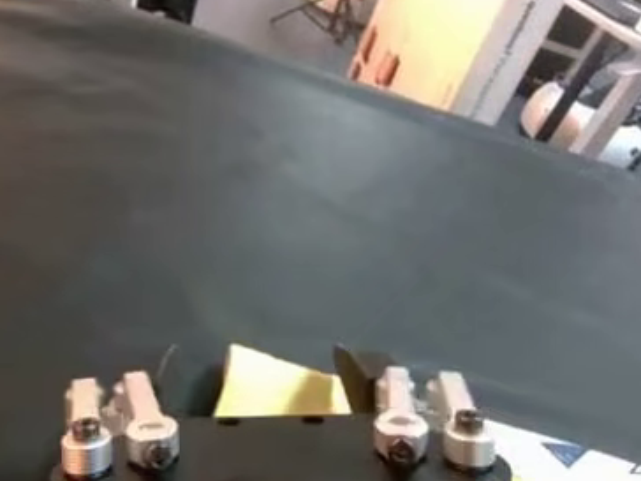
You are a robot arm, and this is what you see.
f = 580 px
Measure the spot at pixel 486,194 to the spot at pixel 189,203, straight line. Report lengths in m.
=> Looks like 0.238 m.
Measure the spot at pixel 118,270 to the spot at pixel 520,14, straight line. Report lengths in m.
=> Looks like 1.072 m.
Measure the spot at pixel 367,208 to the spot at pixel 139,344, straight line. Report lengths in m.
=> Looks like 0.187 m.
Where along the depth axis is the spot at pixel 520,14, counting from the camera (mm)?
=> 1120 mm, roughly.
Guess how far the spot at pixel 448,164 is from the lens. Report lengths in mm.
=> I'd estimate 462 mm.
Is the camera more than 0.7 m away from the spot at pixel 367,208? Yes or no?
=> no
